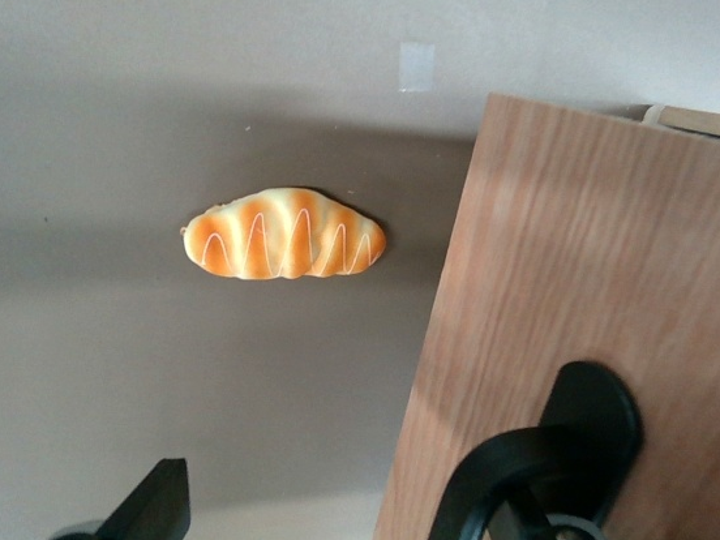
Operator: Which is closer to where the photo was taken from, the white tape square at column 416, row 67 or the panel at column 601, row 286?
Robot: the panel
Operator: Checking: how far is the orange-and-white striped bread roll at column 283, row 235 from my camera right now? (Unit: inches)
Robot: roughly 12.8in
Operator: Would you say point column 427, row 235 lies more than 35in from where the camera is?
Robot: nope
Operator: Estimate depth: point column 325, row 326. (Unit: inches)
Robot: roughly 15.9in
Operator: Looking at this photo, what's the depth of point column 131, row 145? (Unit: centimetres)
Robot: roughly 31.5cm
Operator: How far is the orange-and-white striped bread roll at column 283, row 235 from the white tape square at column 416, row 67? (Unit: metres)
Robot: roughly 0.145m
